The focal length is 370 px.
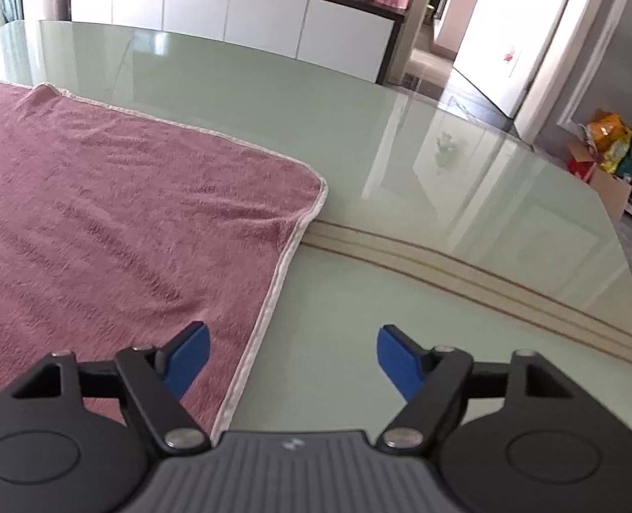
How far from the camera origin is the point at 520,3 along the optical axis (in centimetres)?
163.8

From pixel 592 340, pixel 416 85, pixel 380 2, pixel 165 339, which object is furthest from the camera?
pixel 416 85

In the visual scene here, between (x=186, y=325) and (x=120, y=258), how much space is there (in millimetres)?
76

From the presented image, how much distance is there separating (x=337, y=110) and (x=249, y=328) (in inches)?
13.01

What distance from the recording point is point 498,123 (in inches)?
74.41

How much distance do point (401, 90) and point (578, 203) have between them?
4.964 feet

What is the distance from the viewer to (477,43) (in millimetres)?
2103

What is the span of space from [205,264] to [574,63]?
203.0cm

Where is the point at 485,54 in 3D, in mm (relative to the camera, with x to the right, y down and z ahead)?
(1144, -1320, 2047)

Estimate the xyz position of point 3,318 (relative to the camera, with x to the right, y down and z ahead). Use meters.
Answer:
(-0.215, 0.045, 0.191)

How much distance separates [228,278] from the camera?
0.261 meters

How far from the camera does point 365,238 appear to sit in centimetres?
31.9

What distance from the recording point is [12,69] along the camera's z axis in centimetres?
40.4

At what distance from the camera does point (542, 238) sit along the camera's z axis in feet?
1.272

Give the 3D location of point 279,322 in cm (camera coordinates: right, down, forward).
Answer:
(-2.4, 4.4, 25.0)

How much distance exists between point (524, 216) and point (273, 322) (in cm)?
33.6

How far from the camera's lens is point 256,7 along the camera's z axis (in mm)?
1368

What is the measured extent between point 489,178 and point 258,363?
376 millimetres

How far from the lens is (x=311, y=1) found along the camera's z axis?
4.267ft

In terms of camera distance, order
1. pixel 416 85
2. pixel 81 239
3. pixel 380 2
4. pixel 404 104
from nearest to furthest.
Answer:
1. pixel 81 239
2. pixel 404 104
3. pixel 380 2
4. pixel 416 85

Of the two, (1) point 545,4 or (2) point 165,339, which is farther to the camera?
(1) point 545,4

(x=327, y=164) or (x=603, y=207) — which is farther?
(x=603, y=207)

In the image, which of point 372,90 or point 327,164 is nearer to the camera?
point 327,164
